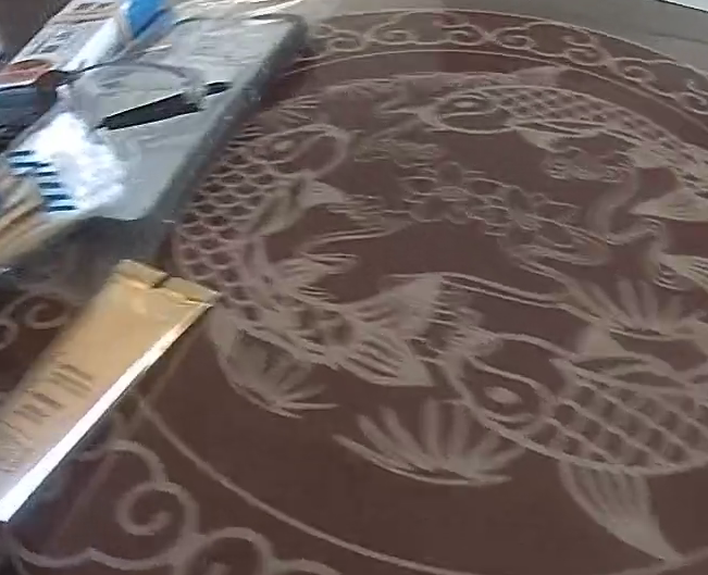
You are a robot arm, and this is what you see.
> Report the depth value at pixel (325,401). I need it in cm. Round it. Format: JSON
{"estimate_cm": 16}
> What's the camera's distance to pixel (674,564) (cm)? Round it. Format: JSON
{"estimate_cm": 13}
> how far away is pixel (604,324) from the camera in this shot
I need it in cm. Round it. Format: JSON
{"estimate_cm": 18}
> From the camera, how far is pixel (666,77) (cm)? Round it. Format: JSON
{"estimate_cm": 27}
> Range to pixel (642,27) (cm)? Round it. Format: JSON
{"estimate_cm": 31}
